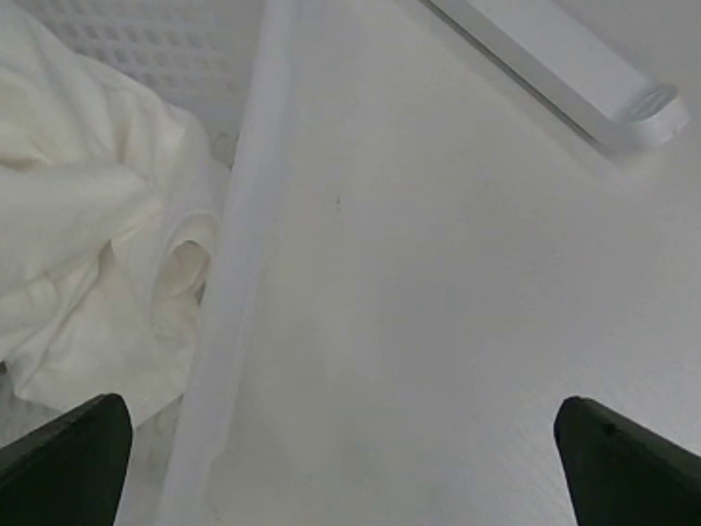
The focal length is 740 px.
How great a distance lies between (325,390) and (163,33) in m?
0.178

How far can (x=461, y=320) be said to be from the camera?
33.7cm

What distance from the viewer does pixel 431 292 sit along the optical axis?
34.3 centimetres

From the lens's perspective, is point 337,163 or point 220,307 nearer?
point 220,307

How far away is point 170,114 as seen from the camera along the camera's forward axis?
1.218 feet

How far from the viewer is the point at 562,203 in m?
0.346

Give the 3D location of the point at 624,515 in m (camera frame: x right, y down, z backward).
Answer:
(0.043, 0.040, -0.113)

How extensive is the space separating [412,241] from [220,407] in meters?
0.144

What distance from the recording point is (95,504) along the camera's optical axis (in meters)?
0.126

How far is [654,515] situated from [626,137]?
0.850 ft

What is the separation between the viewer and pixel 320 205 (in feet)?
1.196

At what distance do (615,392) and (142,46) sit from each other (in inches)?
10.51

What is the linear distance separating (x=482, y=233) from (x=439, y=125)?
0.195ft

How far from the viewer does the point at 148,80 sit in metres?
0.372

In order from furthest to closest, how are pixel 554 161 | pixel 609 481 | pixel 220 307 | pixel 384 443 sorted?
pixel 554 161
pixel 384 443
pixel 220 307
pixel 609 481

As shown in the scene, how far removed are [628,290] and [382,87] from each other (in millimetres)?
155

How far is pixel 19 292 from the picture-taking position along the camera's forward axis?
0.992 ft

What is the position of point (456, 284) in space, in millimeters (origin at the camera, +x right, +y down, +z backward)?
(49, 11, -342)

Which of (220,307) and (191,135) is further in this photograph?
(191,135)

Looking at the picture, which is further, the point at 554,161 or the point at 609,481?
the point at 554,161

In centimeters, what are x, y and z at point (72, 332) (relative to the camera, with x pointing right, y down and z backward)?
(-12.9, 3.2, -34.2)

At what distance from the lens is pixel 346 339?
0.343m

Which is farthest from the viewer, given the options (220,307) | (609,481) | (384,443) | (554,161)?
(554,161)
